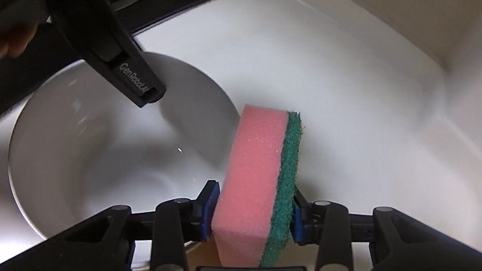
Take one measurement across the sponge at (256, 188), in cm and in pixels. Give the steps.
Real span ≈ 2.9 cm
Opposite edges: (224, 184), (294, 193)
Apparent span = √((294 − 224)² + (193 − 184)²) = 71 px
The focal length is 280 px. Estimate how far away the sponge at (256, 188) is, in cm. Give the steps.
Depth = focal length × real span / apparent span = 280 × 2.9 / 71 = 11.4 cm
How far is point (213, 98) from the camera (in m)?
0.202
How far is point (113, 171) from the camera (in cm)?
20.1
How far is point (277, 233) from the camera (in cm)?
9.9
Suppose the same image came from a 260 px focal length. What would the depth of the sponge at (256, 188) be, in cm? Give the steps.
Depth = focal length × real span / apparent span = 260 × 2.9 / 71 = 10.6 cm
